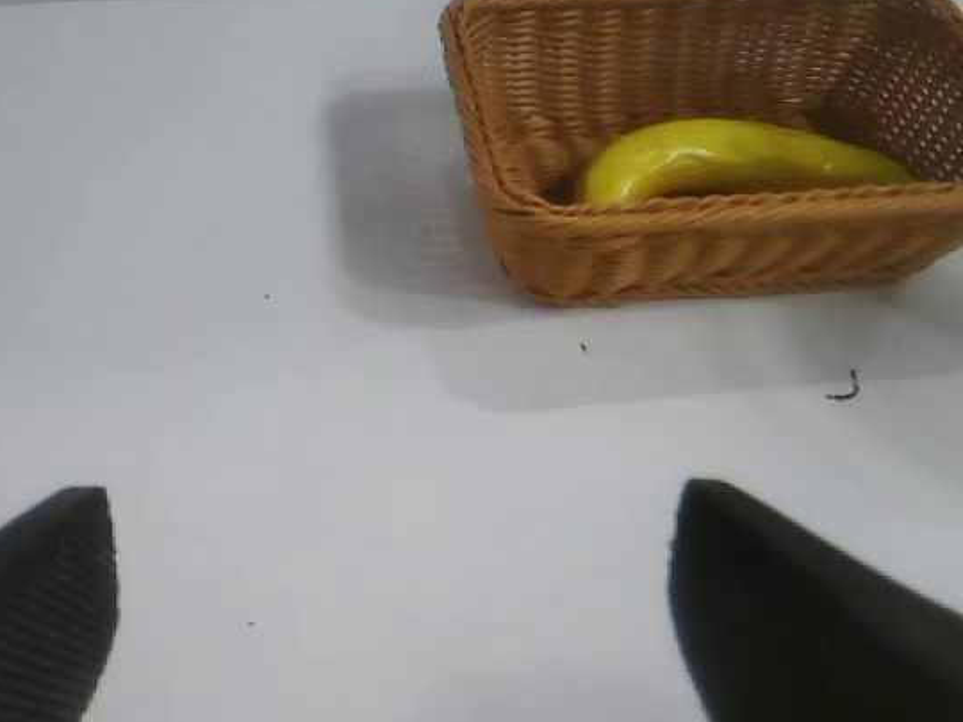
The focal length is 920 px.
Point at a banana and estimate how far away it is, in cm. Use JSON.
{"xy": [732, 152], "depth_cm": 44.5}
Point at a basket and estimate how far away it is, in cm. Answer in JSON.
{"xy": [678, 246], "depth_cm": 38.8}
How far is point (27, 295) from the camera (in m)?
0.43
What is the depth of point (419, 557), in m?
0.36
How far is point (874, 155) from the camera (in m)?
0.46
